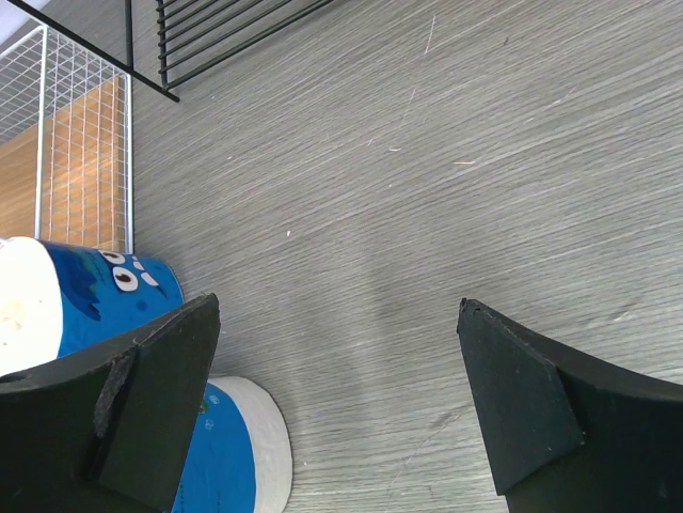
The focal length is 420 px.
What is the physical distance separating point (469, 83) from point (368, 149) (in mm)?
74

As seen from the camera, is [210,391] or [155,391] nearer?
[155,391]

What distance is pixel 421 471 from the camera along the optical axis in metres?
0.237

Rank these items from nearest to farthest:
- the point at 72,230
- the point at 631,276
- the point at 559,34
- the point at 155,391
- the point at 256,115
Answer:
the point at 155,391
the point at 631,276
the point at 559,34
the point at 256,115
the point at 72,230

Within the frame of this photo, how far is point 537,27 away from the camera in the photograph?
242 millimetres

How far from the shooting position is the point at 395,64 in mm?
281

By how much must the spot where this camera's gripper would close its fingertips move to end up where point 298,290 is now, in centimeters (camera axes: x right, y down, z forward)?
(-2.8, 0.6, 14.1)

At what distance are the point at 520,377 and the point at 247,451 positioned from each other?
0.187 meters

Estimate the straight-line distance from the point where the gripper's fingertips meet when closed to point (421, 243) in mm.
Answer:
120

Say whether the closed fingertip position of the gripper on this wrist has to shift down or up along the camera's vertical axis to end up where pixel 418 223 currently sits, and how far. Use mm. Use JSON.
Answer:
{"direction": "up", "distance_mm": 38}

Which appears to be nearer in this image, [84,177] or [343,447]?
[343,447]

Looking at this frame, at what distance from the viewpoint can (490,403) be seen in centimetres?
11.6

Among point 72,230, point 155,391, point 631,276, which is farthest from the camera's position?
point 72,230

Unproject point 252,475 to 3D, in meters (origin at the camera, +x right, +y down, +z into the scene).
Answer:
(-0.052, 0.124, 0.236)

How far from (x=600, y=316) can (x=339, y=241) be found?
6.13 inches

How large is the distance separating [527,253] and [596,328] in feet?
0.163

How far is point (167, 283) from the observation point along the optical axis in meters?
0.331

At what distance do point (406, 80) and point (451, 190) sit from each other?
8.4 centimetres

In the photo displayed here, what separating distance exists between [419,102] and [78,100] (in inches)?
14.61

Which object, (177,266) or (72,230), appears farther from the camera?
(72,230)

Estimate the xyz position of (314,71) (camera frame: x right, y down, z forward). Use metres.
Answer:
(-0.022, -0.138, 0.311)

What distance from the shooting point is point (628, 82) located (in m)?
0.217

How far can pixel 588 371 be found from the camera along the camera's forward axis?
0.264 feet

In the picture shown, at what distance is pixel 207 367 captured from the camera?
0.137 metres

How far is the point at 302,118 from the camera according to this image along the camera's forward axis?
30.9 centimetres

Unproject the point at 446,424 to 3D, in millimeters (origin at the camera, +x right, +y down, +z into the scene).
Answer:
(58, 95, 234)

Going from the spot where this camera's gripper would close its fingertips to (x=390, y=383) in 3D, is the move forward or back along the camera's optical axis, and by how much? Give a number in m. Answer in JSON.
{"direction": "forward", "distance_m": 0.103}
